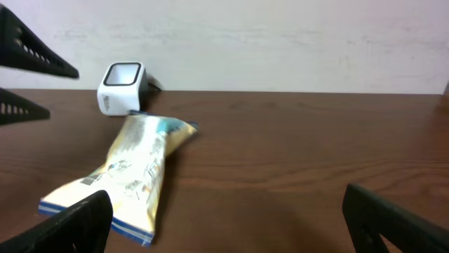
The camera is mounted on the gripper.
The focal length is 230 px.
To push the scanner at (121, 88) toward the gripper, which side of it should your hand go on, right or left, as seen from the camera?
left

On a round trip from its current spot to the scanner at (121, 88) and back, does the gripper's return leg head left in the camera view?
no

